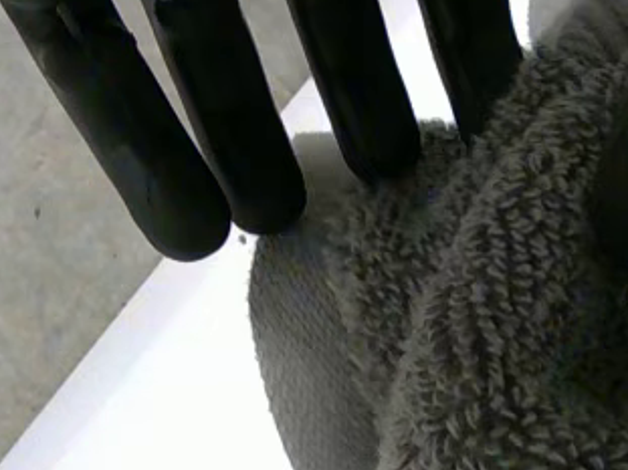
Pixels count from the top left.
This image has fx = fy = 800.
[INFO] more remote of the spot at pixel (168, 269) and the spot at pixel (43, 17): spot at pixel (168, 269)
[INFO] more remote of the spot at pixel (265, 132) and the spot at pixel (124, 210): spot at pixel (124, 210)
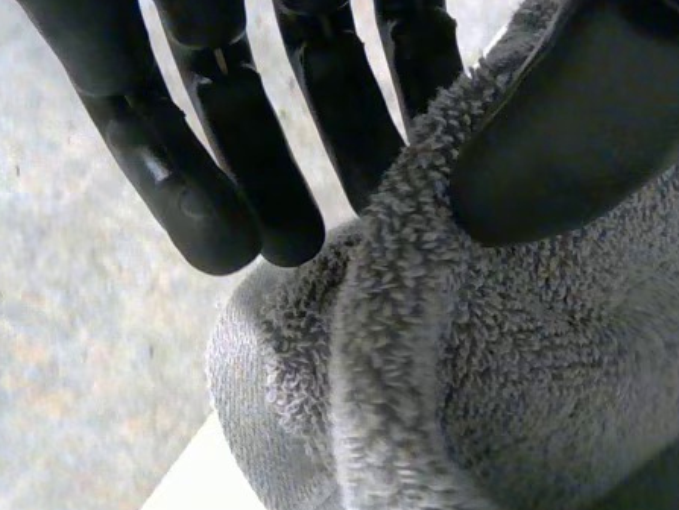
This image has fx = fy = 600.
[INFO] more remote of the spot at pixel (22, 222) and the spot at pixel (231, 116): spot at pixel (22, 222)
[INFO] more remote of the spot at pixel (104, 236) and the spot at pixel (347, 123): spot at pixel (104, 236)
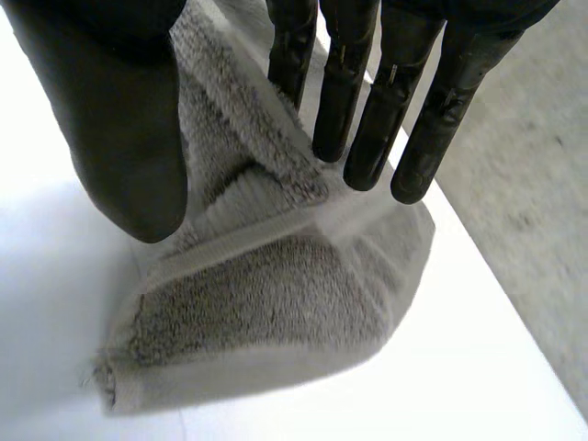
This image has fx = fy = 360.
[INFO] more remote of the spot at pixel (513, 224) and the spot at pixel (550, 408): spot at pixel (513, 224)
